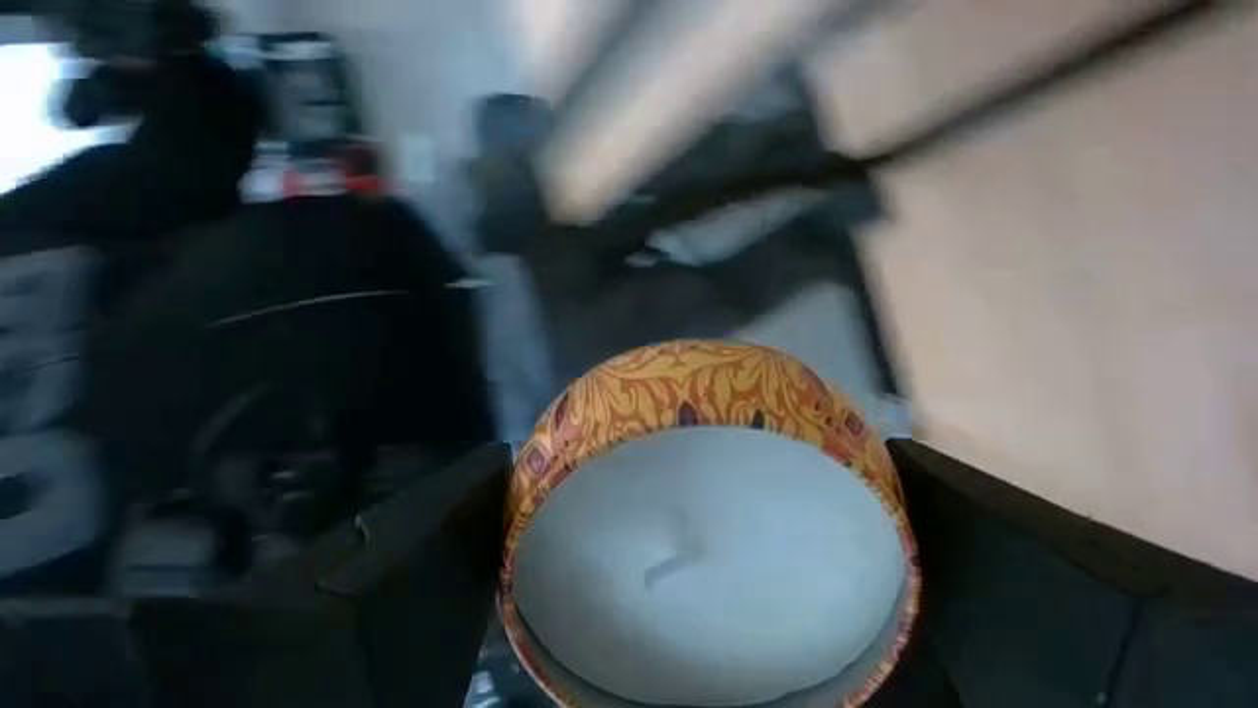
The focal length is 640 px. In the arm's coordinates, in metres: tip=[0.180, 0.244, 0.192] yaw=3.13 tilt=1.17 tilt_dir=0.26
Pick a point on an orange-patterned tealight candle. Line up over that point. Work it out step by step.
Orange-patterned tealight candle: at (710, 522)
Spot straight below the gripper: right of the picture
Gap right in the picture ≈ 0.016 m (measured parallel to the ground, though from here the point appears left of the landing spot)
Gap up in the picture ≈ 0.006 m
Picture right, in the arm's axes = (cos(yaw), sin(yaw)) = (cos(3.13), sin(3.13)) = (-1.000, 0.012)
Picture up, in the arm's axes = (-sin(yaw), cos(yaw)) = (-0.012, -1.000)
Move = gap right × picture right + gap up × picture up = 0.016 × (-1.000, 0.012) + 0.006 × (-0.012, -1.000) = (-0.016, -0.006) m
Target = tip + move = (0.180, 0.244) + (-0.016, -0.006) = (0.164, 0.238) m
Length of the move = √((-0.016)² + (-0.006)²) = 0.017 m
Lined up before the move (within 0.02 m)? 0.017 < 0.02, so yes
